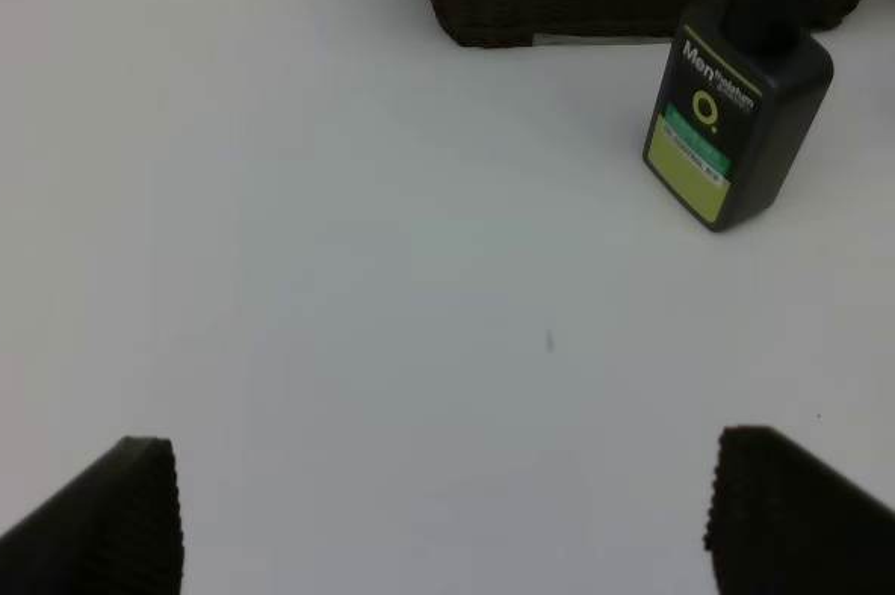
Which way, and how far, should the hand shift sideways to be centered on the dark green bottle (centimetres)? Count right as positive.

+12.9

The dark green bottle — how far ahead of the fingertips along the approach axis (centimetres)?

26.8

